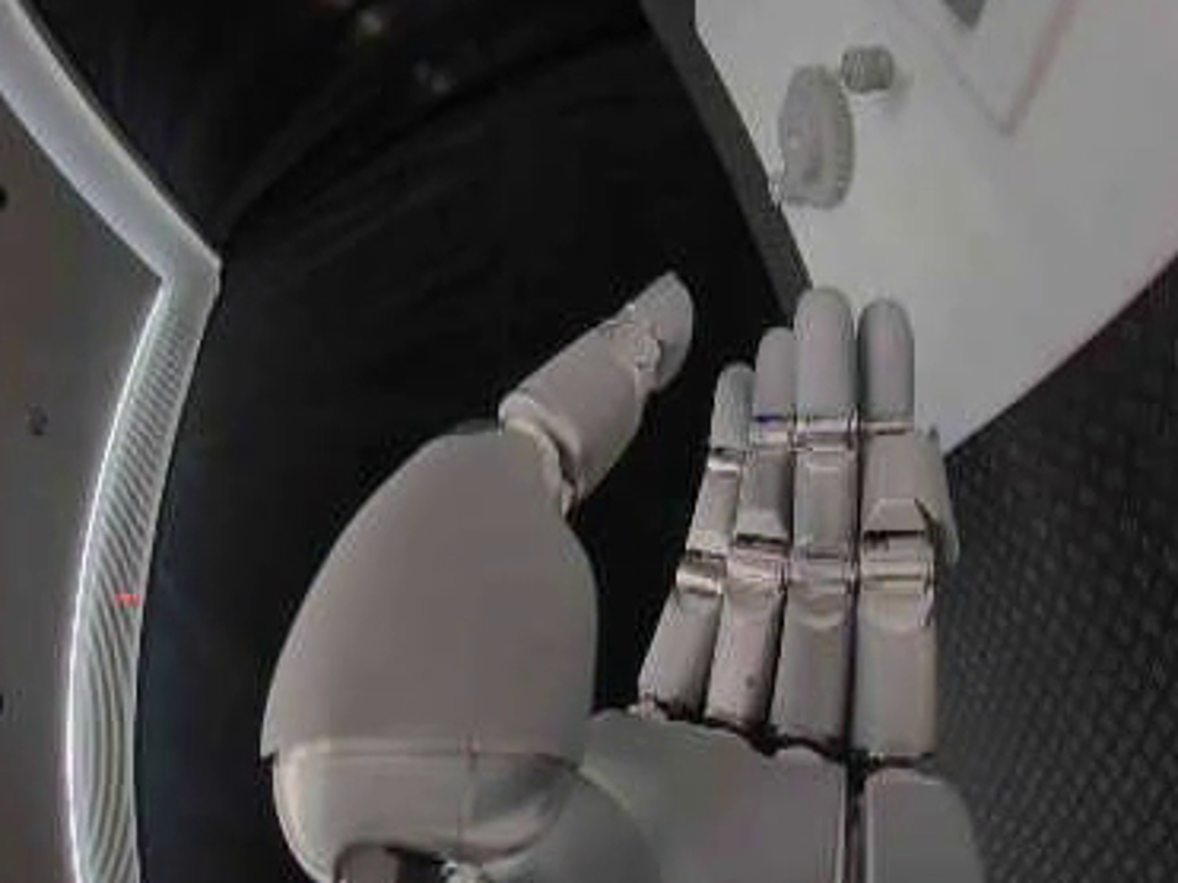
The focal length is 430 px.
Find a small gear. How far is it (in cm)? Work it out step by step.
Pixel: (814, 119)
Opposite edges: (816, 68), (816, 204)
Apparent span = 204 - 68 = 136 px
Real span ≈ 5.9 cm
Depth = focal length · real span / apparent span = 430 · 5.9 / 136 = 18.7 cm
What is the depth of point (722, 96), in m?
0.339
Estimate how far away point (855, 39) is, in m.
0.132
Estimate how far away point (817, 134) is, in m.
0.174
